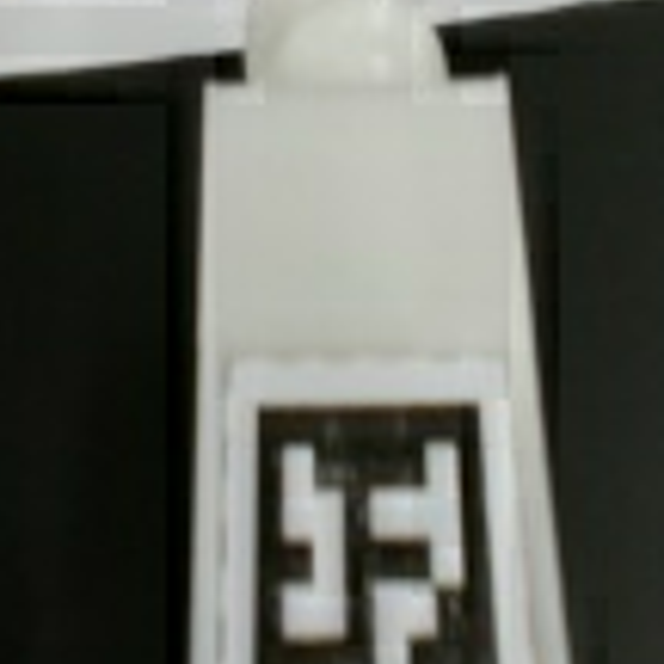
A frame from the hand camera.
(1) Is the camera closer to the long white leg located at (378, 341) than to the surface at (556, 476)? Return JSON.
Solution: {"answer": true}
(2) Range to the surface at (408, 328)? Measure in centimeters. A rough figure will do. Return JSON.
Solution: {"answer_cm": 8}
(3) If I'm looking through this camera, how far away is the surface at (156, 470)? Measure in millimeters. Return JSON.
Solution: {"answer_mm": 143}
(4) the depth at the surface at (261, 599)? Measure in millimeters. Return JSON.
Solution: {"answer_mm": 76}
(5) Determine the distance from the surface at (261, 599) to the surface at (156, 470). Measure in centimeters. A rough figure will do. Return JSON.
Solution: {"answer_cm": 7}
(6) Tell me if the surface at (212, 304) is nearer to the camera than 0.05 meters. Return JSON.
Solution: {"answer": false}
